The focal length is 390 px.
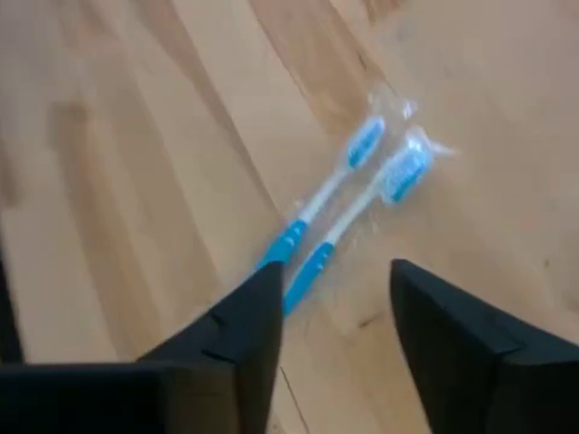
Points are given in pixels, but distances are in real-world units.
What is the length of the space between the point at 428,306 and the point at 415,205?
0.380 ft

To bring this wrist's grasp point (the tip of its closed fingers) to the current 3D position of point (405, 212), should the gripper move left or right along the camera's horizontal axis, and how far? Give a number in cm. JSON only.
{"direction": "right", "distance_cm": 4.1}

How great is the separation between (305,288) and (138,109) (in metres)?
0.165

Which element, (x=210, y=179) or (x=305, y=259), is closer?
(x=305, y=259)

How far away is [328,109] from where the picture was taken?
0.708ft

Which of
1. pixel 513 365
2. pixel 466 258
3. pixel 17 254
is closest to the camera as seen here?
pixel 513 365

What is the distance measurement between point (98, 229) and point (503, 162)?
23.4 centimetres

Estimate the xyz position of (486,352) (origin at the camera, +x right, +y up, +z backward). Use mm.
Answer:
(31, -22, -61)

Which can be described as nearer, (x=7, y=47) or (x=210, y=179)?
(x=210, y=179)

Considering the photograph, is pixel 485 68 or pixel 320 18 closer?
pixel 485 68

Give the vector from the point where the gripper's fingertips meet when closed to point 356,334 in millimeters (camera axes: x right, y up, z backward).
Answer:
(16, -38, -76)

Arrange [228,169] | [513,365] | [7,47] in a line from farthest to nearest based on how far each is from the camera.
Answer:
[7,47]
[228,169]
[513,365]

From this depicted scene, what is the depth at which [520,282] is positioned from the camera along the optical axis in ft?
0.547

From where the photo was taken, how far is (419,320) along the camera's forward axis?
85 mm

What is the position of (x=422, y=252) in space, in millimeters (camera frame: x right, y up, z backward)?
(63, -17, -182)

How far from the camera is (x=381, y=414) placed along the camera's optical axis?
175mm

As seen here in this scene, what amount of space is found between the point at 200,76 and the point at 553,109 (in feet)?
0.647

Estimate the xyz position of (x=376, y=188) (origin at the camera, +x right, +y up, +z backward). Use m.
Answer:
(0.044, 0.014, -0.197)

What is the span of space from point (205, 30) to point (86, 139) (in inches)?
4.27

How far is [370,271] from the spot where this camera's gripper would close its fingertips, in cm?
8.4

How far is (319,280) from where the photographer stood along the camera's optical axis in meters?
0.196

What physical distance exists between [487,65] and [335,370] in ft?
0.551

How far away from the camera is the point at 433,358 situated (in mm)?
79

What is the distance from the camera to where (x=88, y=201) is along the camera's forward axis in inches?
10.15

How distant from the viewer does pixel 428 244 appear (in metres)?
0.182

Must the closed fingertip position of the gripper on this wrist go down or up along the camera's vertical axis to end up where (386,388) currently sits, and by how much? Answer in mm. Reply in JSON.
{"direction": "down", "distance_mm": 60}

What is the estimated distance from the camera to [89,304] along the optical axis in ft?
0.790
